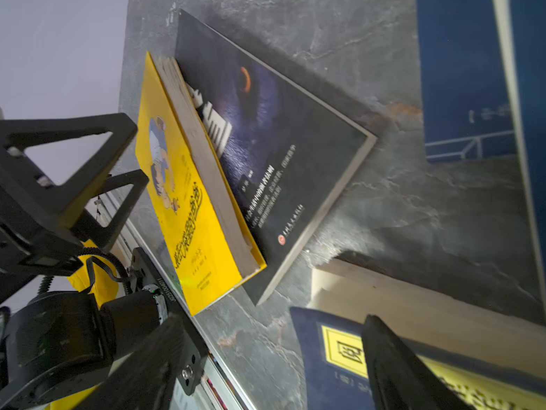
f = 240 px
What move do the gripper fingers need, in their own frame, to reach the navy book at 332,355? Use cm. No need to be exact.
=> 3cm to the right, then 4cm down, then 1cm forward
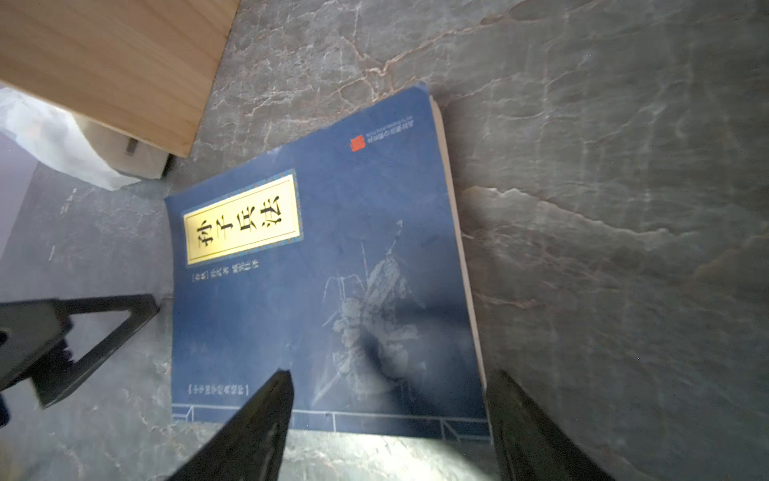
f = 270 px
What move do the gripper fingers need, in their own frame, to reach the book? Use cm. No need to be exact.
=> 3cm to the left, then 2cm up, then 4cm forward
